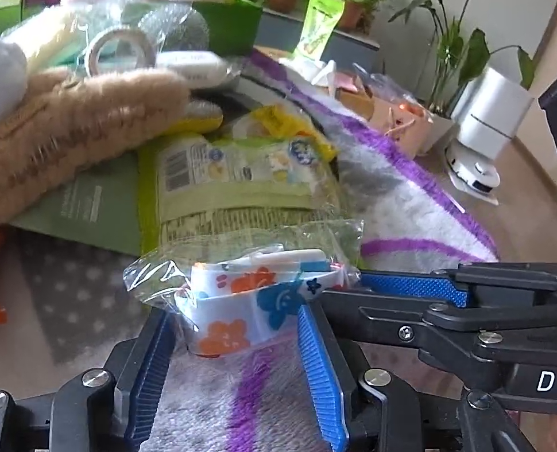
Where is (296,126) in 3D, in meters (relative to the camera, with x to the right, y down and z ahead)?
(0.013, -0.072, 0.249)

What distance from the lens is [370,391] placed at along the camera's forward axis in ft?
0.250

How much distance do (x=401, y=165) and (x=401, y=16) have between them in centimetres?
152.7

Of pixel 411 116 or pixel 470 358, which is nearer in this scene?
pixel 470 358

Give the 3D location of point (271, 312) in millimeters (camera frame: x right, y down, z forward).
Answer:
(-2, 30, 122)

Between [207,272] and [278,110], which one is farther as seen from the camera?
[278,110]

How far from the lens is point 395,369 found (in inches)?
6.34

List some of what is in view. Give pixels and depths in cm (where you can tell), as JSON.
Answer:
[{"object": "beige fluffy clip", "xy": [69, 143], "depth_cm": 13.7}, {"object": "green snack pack", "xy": [236, 183], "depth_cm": 17.6}, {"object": "tape roll", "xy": [122, 48], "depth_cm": 16.4}, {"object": "clear plastic bag", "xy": [236, 309]}]

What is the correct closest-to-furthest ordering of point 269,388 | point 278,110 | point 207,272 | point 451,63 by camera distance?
point 207,272
point 269,388
point 278,110
point 451,63

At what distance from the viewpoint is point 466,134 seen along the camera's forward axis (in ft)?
5.157

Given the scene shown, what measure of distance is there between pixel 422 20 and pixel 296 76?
1.496m

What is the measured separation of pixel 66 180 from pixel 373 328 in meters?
0.150

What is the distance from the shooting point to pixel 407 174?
1.001ft

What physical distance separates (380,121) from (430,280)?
1.387 meters

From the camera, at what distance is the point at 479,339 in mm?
79

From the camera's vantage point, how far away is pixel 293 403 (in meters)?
0.134

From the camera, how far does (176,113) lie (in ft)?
0.553

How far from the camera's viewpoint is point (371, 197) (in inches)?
10.18
